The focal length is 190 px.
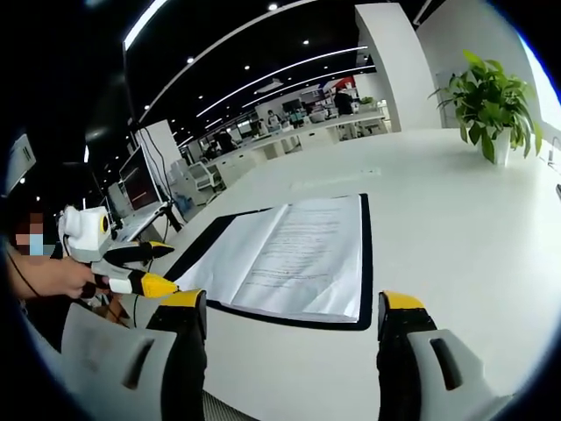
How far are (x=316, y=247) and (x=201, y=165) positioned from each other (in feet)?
10.775

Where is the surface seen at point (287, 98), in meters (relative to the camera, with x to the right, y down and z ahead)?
(-0.003, -3.882, 5.344)

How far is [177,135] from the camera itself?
4580 mm

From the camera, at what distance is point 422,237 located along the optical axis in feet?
0.780

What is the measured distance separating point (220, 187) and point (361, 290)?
3453mm

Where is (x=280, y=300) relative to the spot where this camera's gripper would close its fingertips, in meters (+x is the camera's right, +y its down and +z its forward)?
(-0.014, 0.054, 0.105)

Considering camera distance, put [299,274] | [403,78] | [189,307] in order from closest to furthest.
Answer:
[189,307], [299,274], [403,78]

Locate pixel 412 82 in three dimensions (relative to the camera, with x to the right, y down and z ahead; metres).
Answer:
(1.739, -1.841, 1.642)

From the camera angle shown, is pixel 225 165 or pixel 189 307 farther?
pixel 225 165

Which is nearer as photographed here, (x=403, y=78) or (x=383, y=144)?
(x=383, y=144)

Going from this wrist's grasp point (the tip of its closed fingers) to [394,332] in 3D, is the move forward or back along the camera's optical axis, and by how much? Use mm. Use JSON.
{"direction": "back", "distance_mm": 41}

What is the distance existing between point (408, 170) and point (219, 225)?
593mm

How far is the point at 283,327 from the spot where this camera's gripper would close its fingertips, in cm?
11.4

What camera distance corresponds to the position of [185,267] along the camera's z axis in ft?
1.333

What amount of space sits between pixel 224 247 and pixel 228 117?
6.028 metres

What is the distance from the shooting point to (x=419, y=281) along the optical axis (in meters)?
0.183

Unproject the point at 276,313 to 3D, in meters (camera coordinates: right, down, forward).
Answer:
(-0.015, 0.128, 0.215)

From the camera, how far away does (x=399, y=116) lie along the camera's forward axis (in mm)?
2008

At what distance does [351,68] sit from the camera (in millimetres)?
4563

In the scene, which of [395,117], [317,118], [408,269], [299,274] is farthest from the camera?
[317,118]

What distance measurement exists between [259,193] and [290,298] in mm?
509

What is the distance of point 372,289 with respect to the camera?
0.674 feet

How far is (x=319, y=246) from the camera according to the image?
306mm

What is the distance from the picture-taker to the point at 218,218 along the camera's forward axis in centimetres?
61.2

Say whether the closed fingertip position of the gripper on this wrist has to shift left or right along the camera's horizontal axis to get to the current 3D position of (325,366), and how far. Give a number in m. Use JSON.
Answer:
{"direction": "right", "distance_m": 0.036}

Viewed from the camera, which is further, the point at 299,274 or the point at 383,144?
the point at 383,144

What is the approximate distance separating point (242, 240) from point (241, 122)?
19.526 feet
